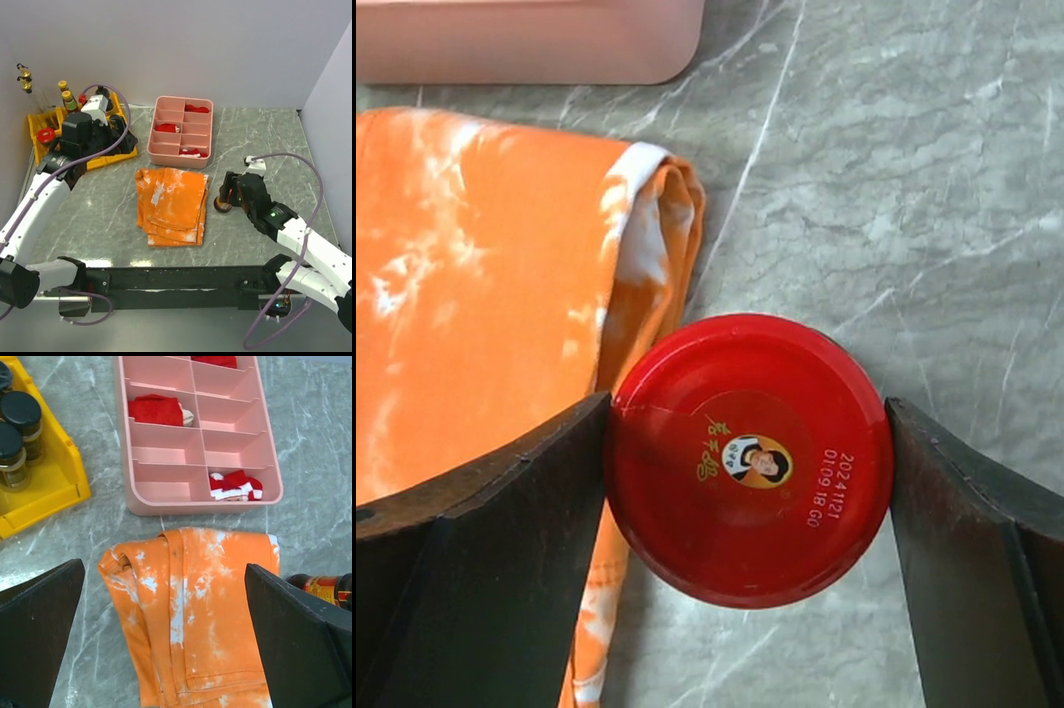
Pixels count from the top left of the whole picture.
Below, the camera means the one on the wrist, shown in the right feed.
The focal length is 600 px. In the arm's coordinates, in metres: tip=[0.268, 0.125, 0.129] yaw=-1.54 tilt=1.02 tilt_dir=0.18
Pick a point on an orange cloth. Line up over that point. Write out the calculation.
Orange cloth: at (434, 295)
Going straight down, the gripper lands at: (746, 412)
Offset right in the image ≈ -0.175 m
Offset up in the image ≈ 0.053 m
Image right, in the arm's axes = (cos(yaw), sin(yaw)) = (cos(-1.54), sin(-1.54)) = (0.031, -1.000)
Image up, in the arm's axes = (-sin(yaw), cos(yaw)) = (1.000, 0.031)
Move = offset right × image right + offset up × image up = -0.175 × (0.031, -1.000) + 0.053 × (1.000, 0.031) = (0.048, 0.177) m
New position = tip + move = (0.268, 0.125) + (0.048, 0.177) = (0.316, 0.302) m
Length of the move = √(0.048² + 0.177²) = 0.183 m
Lined up before moving (within 0.02 m)? 0.183 ≥ 0.02, so no
